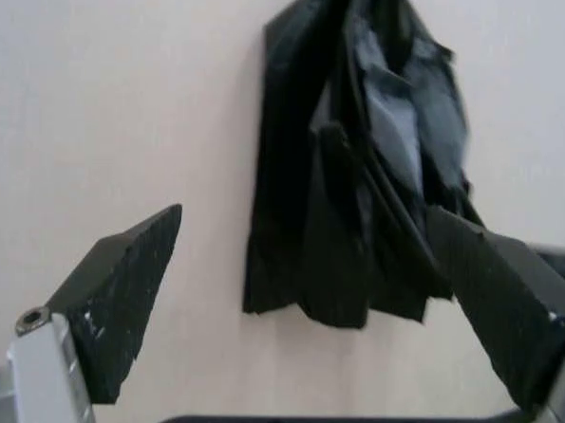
(1) distance camera pixel column 28, row 257
A rough figure will do.
Solution: Its depth is about 35 centimeters.
(2) Find the distance between pixel column 337, row 64 and the camera. A rough figure will do.
Solution: The depth is 36 centimeters.
(3) Where along the depth axis is pixel column 269, row 102, counting from the camera? A rough figure will do.
Solution: It's about 37 centimeters away.
(4) Let me know the depth of pixel column 536, row 160. A rough figure will do.
Solution: It's roughly 62 centimeters from the lens.
(5) Pixel column 33, row 52 is how far from the camera? A rough figure will do.
Solution: The camera is 31 centimeters from pixel column 33, row 52.
(6) Distance from pixel column 427, row 132 to pixel column 337, row 64? A rough figure will do.
Solution: Somewhere around 12 centimeters.
(7) what depth is pixel column 427, row 132 at
A rough figure will do.
Solution: Depth: 34 centimeters.
